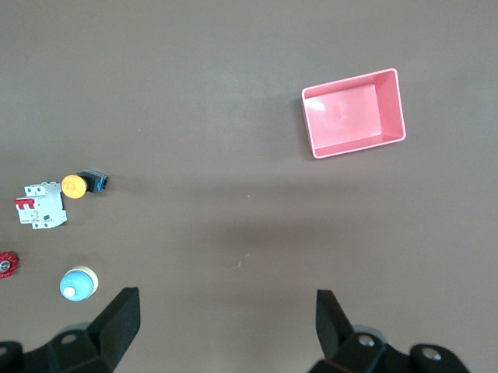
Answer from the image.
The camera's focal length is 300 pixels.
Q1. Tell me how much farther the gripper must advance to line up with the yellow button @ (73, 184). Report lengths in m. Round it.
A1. Roughly 0.32 metres

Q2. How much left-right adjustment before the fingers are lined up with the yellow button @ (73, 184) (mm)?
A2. Left by 270 millimetres

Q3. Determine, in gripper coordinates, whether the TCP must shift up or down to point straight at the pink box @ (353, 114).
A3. Up

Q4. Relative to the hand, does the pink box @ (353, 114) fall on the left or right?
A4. Right

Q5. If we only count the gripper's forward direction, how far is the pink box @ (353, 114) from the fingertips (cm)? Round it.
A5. Roughly 37 centimetres

